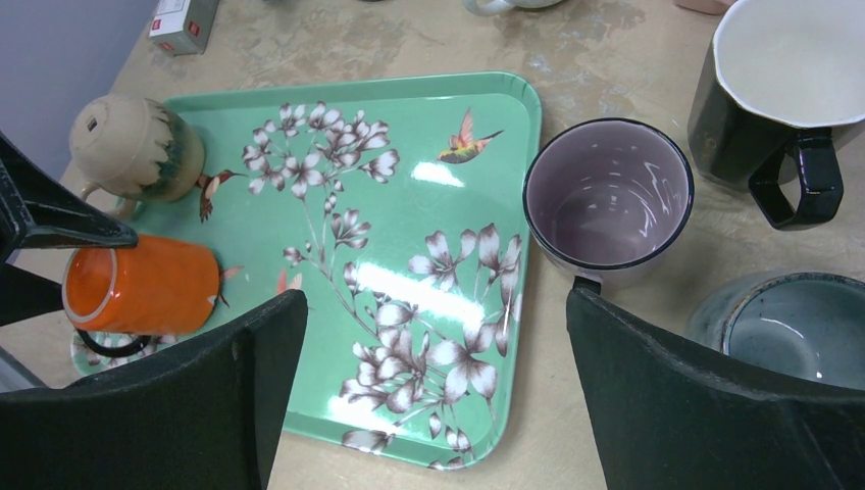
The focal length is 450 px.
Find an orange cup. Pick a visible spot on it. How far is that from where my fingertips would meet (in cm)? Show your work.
Where the fingertips would meet: at (436, 297), depth ≈ 15.0 cm
Orange cup: at (142, 290), depth ≈ 34.9 cm
Ahead = object depth - fingertip depth = 34.9 - 15.0 = 19.9 cm
Right of the fingertips ≈ -23.6 cm
Down from the fingertips ≈ 1.5 cm
Distance = sqrt(ahead^2 + right^2 + down^2) = sqrt(19.9^2 + (-23.6)^2 + 1.5^2) = 30.9 cm
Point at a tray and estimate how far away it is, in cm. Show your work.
Position in the image: (367, 218)
Opposite edges: (310, 436), (345, 83)
Size in the image = sqrt((345 - 310)^2 + (436 - 83)^2) = 355 px
Actual size ≈ 31.2 cm
Depth = focal length * actual size / size in the image = 450 * 31.2 / 355 = 39.5 cm
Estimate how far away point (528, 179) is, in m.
0.259
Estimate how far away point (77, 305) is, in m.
0.350
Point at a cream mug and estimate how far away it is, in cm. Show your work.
Position in the image: (136, 147)
Opposite edges: (114, 94), (152, 201)
Size in the image = sqrt((152 - 114)^2 + (201 - 94)^2) = 114 px
Actual size ≈ 10.1 cm
Depth = focal length * actual size / size in the image = 450 * 10.1 / 114 = 39.9 cm
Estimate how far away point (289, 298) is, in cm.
13.4
